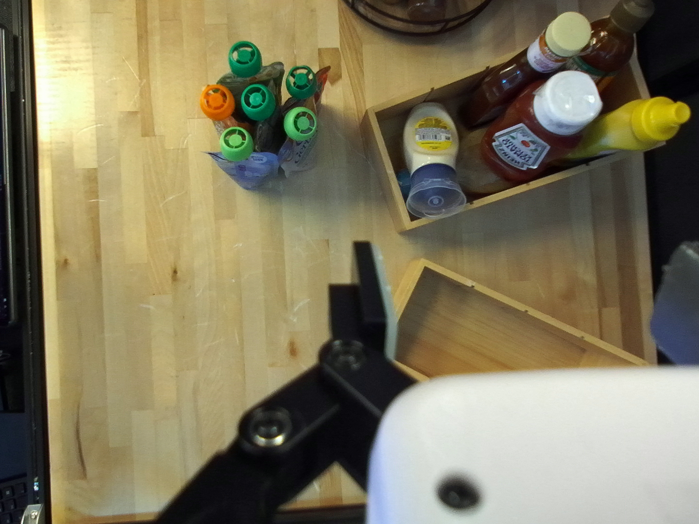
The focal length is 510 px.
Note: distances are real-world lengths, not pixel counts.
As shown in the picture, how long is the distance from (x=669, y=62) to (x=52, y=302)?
96.6 cm

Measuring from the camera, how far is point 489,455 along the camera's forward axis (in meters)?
0.070

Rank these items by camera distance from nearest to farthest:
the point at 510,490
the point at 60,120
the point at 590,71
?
1. the point at 510,490
2. the point at 590,71
3. the point at 60,120

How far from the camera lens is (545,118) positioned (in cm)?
47.5

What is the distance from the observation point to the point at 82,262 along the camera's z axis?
0.608m

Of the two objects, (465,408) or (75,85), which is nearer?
(465,408)

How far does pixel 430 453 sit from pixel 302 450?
3.4 centimetres

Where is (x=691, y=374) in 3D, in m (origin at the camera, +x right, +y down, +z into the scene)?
(0.053, 0.018, 0.084)

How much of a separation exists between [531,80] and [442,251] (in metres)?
0.226

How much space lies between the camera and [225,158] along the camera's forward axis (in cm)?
52.3

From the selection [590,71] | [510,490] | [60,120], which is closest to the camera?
[510,490]

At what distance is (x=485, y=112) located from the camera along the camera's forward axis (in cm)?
57.7

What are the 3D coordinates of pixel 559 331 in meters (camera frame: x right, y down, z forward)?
(0.253, 0.084, 0.636)

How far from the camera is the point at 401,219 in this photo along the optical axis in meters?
0.591

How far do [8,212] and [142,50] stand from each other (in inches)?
10.05

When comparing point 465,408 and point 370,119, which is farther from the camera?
point 370,119

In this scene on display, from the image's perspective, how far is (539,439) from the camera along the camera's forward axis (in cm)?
7.2

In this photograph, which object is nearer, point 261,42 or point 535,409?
point 535,409

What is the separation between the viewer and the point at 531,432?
73mm

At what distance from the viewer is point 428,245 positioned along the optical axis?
0.649 metres

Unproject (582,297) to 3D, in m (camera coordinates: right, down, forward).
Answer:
(0.294, 0.045, 0.668)

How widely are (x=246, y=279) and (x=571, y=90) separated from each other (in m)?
0.403

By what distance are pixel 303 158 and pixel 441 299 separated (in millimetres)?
243
